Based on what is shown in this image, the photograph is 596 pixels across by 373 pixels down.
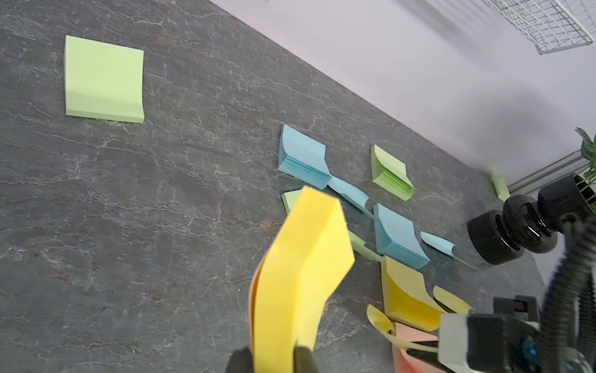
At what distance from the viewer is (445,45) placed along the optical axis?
675mm

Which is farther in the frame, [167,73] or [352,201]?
[352,201]

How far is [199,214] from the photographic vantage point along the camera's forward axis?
35.3 cm

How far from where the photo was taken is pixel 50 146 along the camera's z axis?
0.291 m

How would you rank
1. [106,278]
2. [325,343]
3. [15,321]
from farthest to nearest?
[325,343] → [106,278] → [15,321]

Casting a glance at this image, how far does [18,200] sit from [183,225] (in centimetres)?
14.3

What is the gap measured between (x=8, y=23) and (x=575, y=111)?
100.8 cm

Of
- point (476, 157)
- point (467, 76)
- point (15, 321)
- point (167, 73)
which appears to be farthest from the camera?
point (476, 157)

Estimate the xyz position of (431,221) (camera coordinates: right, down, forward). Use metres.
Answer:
(0.233, 0.057, 0.631)

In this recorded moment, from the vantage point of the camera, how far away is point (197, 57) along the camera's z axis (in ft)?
1.537

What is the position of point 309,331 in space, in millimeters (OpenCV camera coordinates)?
(3, 39, 99)

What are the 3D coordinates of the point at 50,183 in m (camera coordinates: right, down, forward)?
(-0.221, -0.002, 0.277)

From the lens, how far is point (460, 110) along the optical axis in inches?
30.56

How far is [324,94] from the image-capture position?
62.5cm

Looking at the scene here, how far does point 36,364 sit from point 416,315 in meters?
0.406

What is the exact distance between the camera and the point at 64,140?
0.989ft

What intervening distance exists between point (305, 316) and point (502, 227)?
2.186 ft

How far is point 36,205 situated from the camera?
26.3 cm

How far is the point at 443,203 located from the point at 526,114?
11.68 inches

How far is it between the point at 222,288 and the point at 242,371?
26.0 cm

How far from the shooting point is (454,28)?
65.3 centimetres

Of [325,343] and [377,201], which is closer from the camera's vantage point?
[325,343]

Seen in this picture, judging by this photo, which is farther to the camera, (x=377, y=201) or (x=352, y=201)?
(x=377, y=201)
